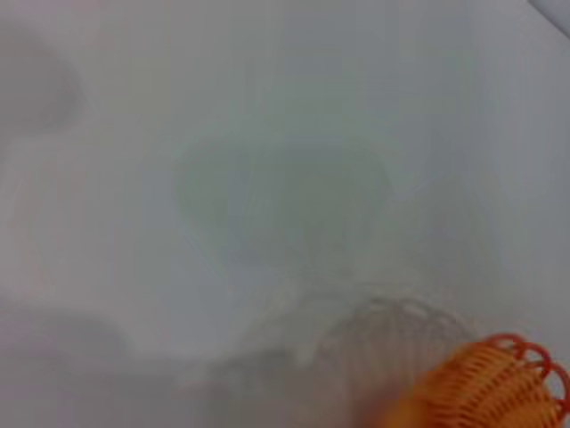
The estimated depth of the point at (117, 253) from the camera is 15.5 centimeters.
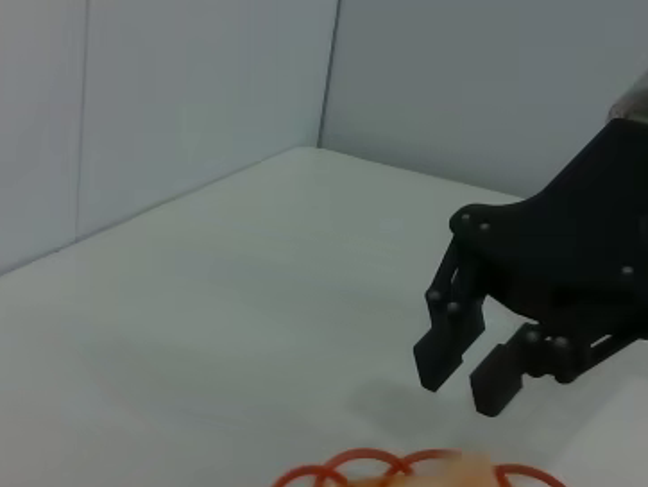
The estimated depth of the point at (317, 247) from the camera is 71.0 centimeters.
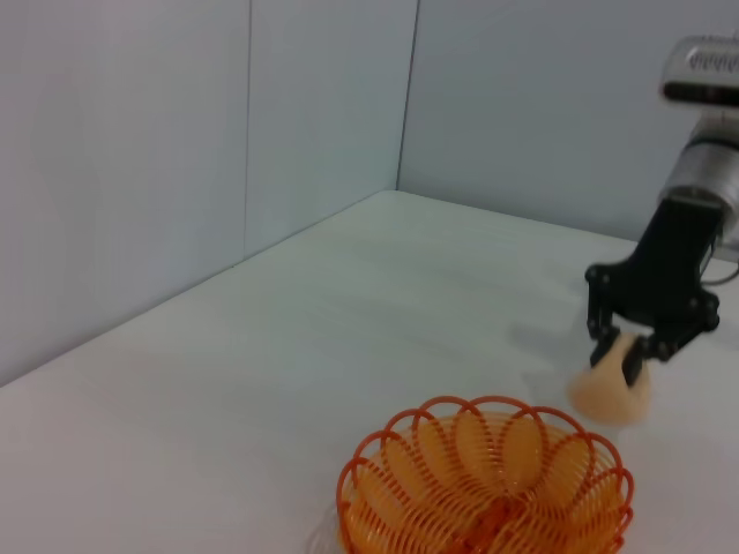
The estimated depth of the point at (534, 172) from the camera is 85.1 centimeters.
